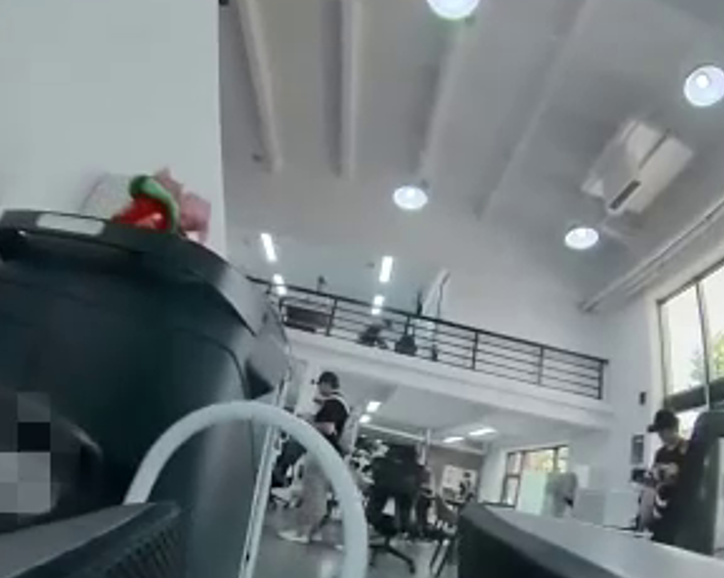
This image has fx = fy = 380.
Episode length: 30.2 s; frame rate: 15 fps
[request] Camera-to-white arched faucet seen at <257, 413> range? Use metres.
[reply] 0.28 m
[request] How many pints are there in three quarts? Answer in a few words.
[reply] Six pints
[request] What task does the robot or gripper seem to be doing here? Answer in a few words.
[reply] Unclear; perhaps reaching near a white arch
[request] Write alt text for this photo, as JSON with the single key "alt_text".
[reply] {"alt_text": "Low, tilted view of a bright, high-ceilinged room with a large dark container, a white arched tube, people in caps and a railed upper level."}
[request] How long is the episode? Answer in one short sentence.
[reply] The episode is 30.2 seconds long.
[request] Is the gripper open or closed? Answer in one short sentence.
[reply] The gripper looks open, with its two dark jaws well apart.
